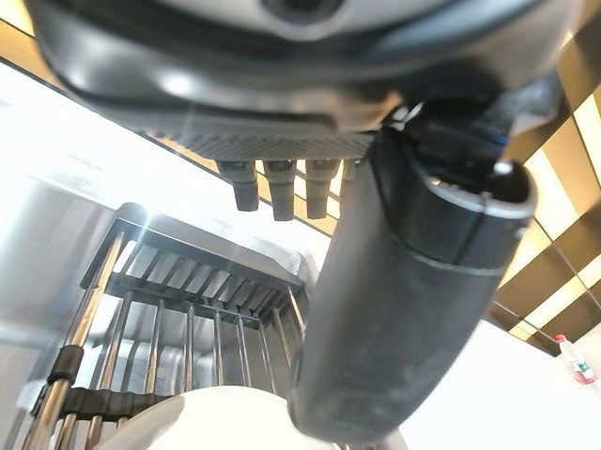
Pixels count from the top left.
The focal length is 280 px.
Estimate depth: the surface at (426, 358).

About 7cm.

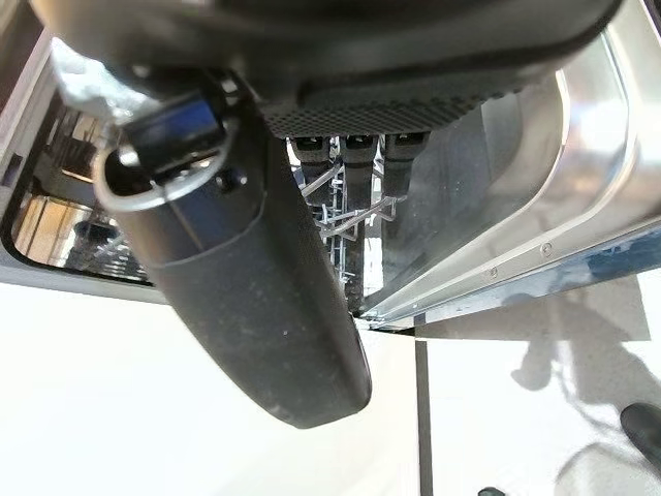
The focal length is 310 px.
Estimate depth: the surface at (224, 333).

About 7cm.

